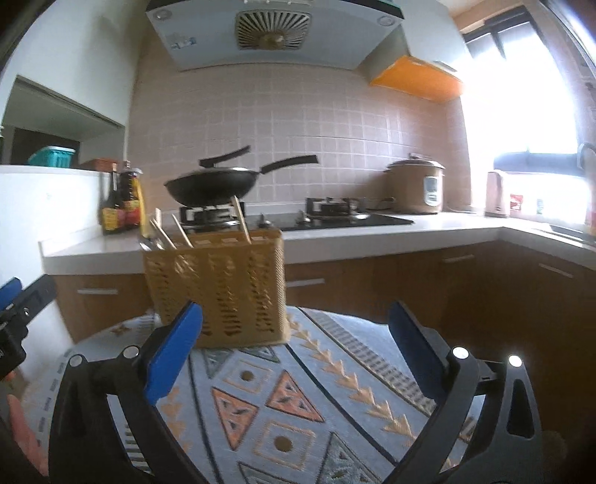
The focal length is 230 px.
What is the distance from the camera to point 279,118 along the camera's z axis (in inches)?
36.71

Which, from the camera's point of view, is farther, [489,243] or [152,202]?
[152,202]

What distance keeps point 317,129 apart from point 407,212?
0.558 meters

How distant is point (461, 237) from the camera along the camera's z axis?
521mm

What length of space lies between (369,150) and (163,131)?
39.35 inches

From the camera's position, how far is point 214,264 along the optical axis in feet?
0.816

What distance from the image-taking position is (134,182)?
2.515 ft

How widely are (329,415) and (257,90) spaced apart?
1144mm

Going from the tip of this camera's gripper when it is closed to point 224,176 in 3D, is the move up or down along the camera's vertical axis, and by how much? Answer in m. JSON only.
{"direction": "up", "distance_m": 0.215}

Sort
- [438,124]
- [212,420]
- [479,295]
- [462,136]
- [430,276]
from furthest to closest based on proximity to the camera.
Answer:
[438,124]
[462,136]
[479,295]
[430,276]
[212,420]

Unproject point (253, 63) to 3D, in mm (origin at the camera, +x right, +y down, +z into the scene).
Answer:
(-213, -866, 845)

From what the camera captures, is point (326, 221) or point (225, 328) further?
point (326, 221)

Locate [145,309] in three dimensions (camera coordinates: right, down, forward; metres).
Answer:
(-0.346, 0.152, 0.423)

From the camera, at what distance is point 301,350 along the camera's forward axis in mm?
273

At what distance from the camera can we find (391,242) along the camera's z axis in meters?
0.479

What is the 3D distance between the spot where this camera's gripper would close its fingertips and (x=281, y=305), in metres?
0.154

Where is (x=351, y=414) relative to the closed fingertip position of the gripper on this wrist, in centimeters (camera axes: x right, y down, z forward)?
(5.1, 12.8, 3.9)

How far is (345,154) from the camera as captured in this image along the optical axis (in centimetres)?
102.1

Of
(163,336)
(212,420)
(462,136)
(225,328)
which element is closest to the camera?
(163,336)

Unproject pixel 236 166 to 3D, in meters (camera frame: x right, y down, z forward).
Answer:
(-0.266, -0.334, 0.943)

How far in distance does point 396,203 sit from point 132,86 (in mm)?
1446

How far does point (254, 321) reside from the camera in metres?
0.276

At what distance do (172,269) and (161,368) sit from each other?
20.6 centimetres

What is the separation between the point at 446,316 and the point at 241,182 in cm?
76.2

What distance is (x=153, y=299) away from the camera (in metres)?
0.256

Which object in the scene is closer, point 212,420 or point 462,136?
point 212,420

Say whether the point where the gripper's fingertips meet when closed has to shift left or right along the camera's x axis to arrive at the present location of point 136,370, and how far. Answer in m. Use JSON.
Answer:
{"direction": "left", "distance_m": 0.056}
